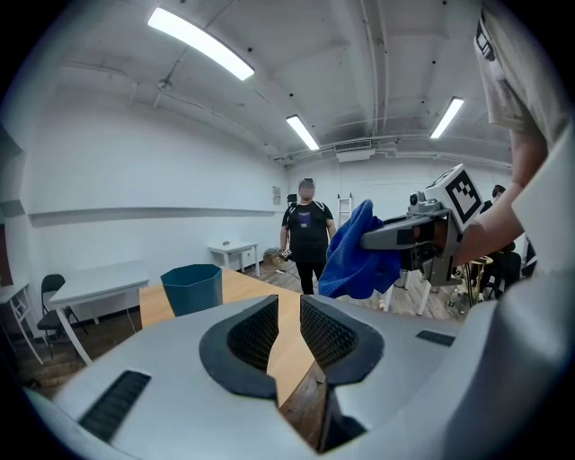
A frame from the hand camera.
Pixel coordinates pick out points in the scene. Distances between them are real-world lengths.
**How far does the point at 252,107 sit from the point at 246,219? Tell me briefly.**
About 2.48 m, straight-line.

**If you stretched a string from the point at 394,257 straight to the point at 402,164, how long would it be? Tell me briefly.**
My estimate is 4.58 m.

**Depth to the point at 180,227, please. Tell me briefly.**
It's roughly 1.97 m from the lens.

